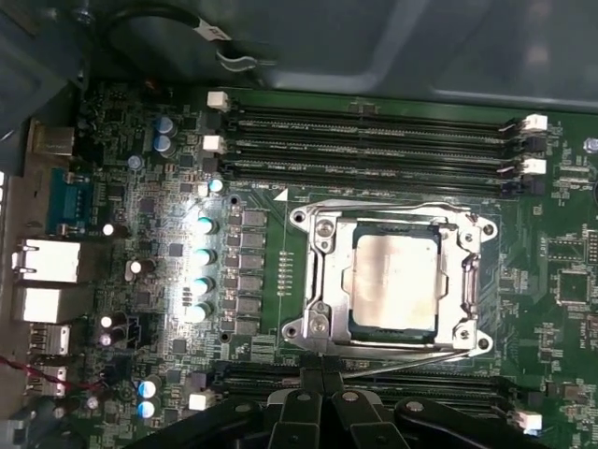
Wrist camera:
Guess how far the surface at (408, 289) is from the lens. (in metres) It's about 0.176 m away.
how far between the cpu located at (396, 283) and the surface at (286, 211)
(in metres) 0.064 m
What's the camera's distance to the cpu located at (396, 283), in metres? Maybe 0.176 m.
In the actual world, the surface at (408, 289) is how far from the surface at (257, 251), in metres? They're about 0.075 m apart.
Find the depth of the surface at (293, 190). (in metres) The depth is 0.185 m.
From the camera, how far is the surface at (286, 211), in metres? Estimated at 0.184 m.
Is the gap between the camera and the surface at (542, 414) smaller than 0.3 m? Yep
